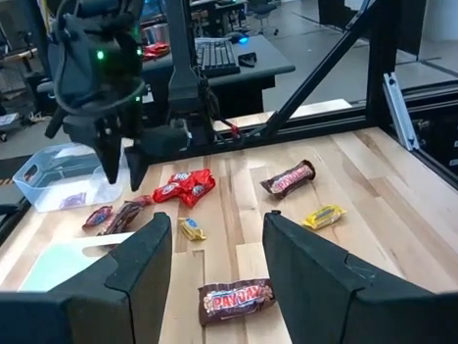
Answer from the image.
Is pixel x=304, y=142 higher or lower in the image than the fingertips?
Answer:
Higher.
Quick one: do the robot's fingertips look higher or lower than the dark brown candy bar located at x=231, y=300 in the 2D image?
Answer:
Higher.
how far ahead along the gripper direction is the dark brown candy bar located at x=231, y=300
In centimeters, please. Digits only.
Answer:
17.2
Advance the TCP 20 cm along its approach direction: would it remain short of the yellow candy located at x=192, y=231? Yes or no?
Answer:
Yes.
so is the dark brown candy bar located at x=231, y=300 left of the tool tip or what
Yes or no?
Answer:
No.
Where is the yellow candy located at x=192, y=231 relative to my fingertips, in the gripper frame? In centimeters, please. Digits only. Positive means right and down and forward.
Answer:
-0.7, 18.8, 31.2
